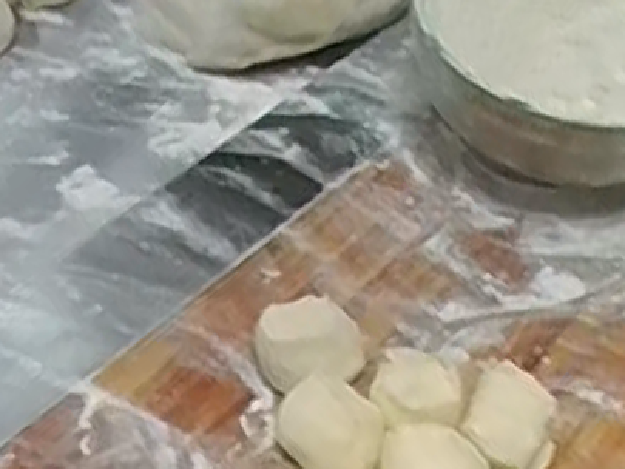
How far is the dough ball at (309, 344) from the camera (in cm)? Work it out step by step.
Opposite edges: (253, 344), (364, 344)
Actual size ≈ 5.5 cm
Size in pixels = 364 - 253 = 111 px
Focal length ≈ 1090 px
Distance = focal length · actual size / size in pixels = 1090 · 5.5 / 111 = 54.0 cm
